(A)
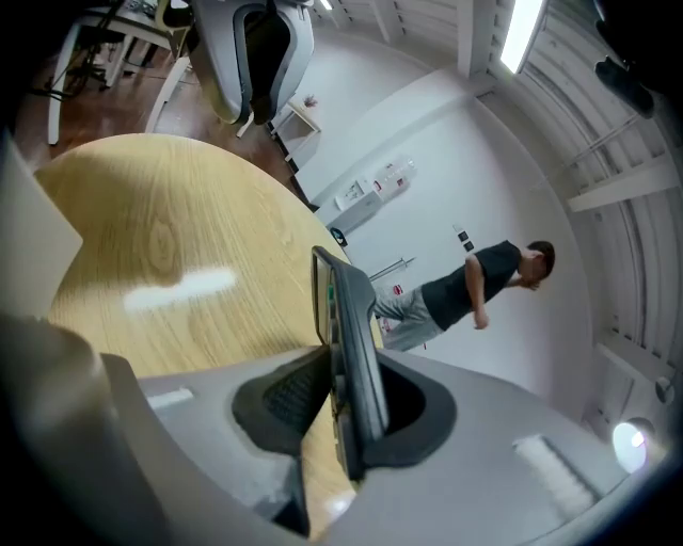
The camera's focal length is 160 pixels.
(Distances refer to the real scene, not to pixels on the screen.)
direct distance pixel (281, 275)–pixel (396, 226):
1.61 metres
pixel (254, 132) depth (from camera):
1.75 metres
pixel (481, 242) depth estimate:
1.28 metres
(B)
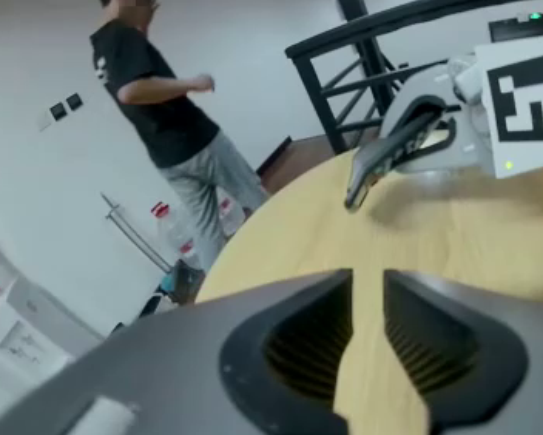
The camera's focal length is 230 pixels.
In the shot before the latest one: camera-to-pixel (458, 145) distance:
1.19 metres
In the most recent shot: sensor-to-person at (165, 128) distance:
0.90 metres
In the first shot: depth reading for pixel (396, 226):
1.61 metres
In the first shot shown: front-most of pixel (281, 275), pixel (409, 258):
pixel (281, 275)
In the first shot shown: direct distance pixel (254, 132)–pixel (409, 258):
2.79 metres
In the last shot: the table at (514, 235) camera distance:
0.15 metres
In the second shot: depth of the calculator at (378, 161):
0.19 metres
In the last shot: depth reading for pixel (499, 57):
0.07 metres
